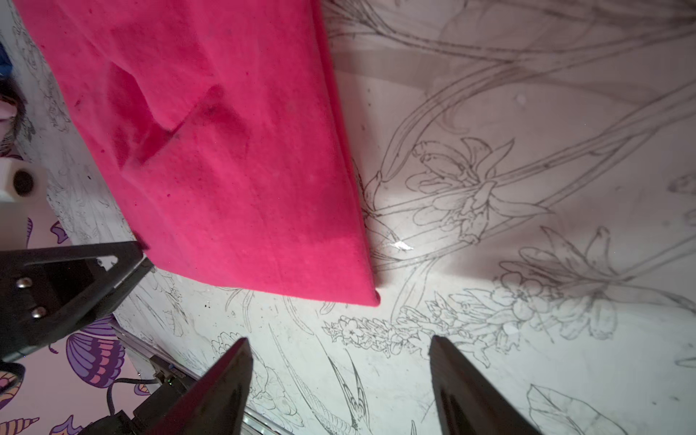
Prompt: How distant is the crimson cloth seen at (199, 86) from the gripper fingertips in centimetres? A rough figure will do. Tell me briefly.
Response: Measured at the fingertips, my distance to the crimson cloth seen at (199, 86) is 13 cm.

